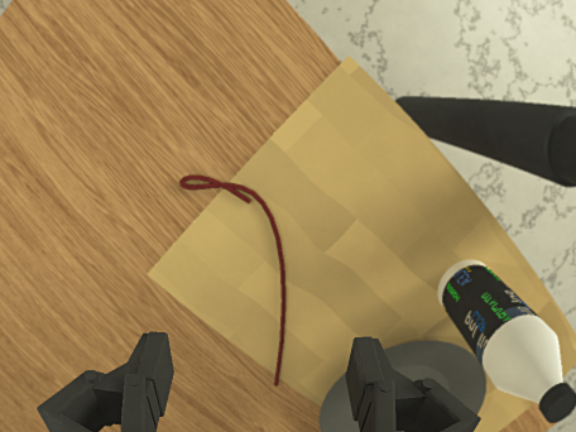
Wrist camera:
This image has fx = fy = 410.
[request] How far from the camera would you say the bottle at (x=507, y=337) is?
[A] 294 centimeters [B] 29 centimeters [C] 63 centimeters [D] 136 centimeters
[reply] [B] 29 centimeters
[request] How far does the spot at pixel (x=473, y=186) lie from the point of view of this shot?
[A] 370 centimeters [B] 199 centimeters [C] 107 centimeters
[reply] [C] 107 centimeters
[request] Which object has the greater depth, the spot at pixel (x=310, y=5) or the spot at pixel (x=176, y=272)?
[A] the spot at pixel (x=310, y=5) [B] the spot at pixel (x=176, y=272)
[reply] [A] the spot at pixel (x=310, y=5)
